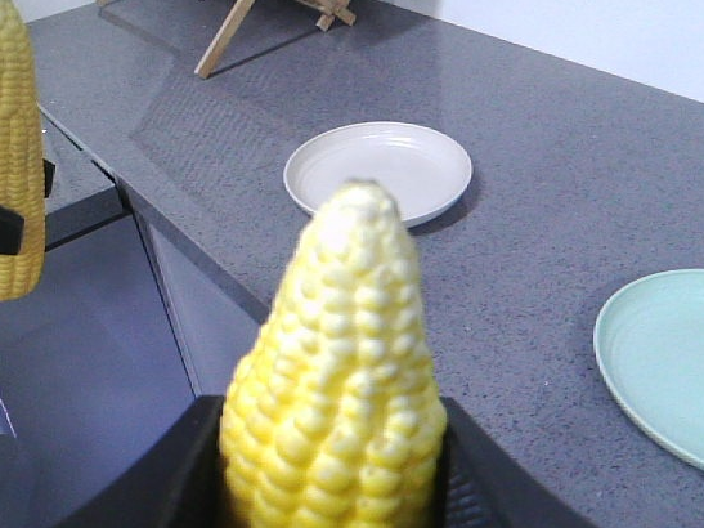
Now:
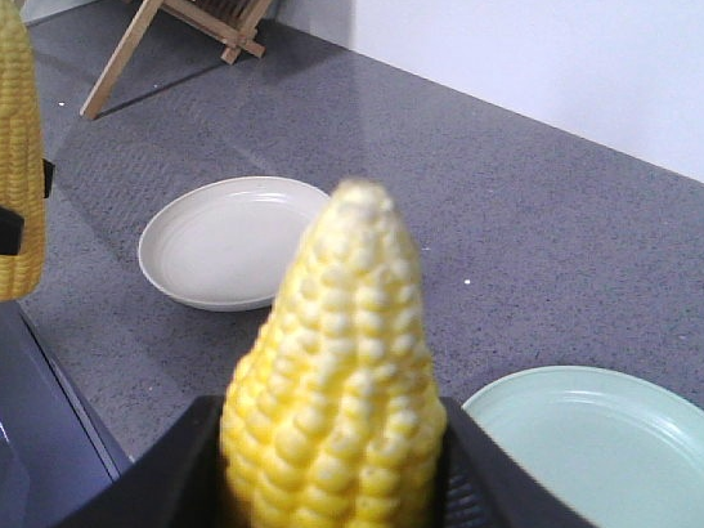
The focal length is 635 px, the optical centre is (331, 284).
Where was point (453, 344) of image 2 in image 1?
[583, 260]
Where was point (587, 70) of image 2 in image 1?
[679, 30]
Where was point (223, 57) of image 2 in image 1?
[318, 24]
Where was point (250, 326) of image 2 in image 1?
hidden
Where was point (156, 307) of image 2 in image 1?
hidden
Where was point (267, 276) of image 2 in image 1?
[403, 207]
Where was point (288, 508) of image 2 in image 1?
moved
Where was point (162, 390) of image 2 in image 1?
hidden
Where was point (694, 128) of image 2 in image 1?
out of view
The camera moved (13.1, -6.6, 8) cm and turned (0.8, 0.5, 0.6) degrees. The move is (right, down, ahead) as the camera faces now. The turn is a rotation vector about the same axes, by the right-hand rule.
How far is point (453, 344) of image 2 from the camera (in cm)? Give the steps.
In image 1: (583, 260)
Lens distortion: small
Corrected for the turn = (583, 260) rotated by (-0.8, -0.5, -0.6) degrees = (576, 266)
Disparity in x = 576 - 453 = 123 px
Pixels from centre = 576 - 331 = 245 px
Depth = (focal length × move right - pixels from centre × move ahead) / disparity = (635 × 13.1 - 245 × 8) / 123 = (8318.5 - 1960) / 123 = 6358.5 / 123 = 51.7 cm
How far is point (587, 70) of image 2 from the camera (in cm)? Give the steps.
In image 1: (679, 30)
Lens distortion: small
Corrected for the turn = (679, 30) rotated by (-0.8, -0.5, -0.6) degrees = (667, 38)
Disparity in x = 667 - 587 = 80 px
Pixels from centre = 667 - 331 = 336 px
Depth = (focal length × move right - pixels from centre × move ahead) / disparity = (635 × 13.1 - 336 × 8) / 80 = (8318.5 - 2688) / 80 = 5630.5 / 80 = 70.4 cm
